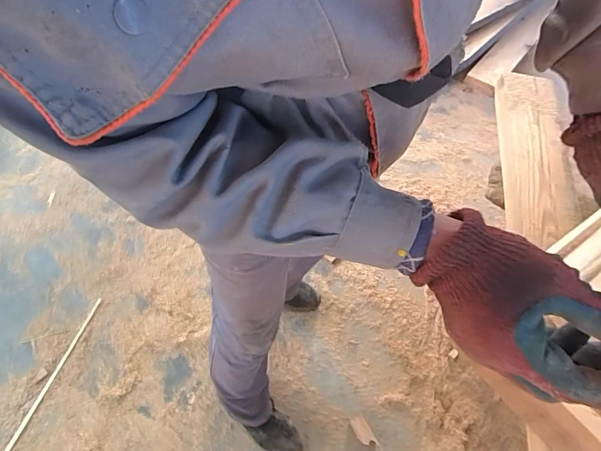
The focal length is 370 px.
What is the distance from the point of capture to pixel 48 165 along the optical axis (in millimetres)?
1500

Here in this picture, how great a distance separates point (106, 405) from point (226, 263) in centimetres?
87.2

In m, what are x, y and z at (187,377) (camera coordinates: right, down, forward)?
(-0.357, 0.477, 1.129)

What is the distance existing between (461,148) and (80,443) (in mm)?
1815

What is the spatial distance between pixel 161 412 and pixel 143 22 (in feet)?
3.900

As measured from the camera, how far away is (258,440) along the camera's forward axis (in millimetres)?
1029

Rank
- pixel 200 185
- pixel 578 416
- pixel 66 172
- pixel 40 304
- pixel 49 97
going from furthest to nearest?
pixel 66 172 > pixel 40 304 > pixel 578 416 > pixel 200 185 > pixel 49 97

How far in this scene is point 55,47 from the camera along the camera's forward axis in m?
0.133

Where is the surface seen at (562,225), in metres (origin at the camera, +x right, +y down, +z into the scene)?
(0.552, 0.000, 0.851)

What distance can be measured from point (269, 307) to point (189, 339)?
675 millimetres

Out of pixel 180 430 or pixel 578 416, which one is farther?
pixel 180 430

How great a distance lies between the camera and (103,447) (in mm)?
1008

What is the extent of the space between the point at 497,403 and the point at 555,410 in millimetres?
659

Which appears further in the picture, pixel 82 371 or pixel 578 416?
pixel 82 371

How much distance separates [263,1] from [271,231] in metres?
0.161

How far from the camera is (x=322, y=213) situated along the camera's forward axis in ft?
0.930

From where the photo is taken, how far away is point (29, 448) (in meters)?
1.000

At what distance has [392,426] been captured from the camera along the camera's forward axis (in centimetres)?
110.6

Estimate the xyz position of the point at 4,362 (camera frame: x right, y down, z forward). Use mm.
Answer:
(-963, 444, 1102)

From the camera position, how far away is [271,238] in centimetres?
28.5

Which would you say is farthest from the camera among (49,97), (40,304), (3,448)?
(40,304)

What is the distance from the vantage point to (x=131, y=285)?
1269 millimetres

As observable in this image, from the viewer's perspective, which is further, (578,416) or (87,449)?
(87,449)
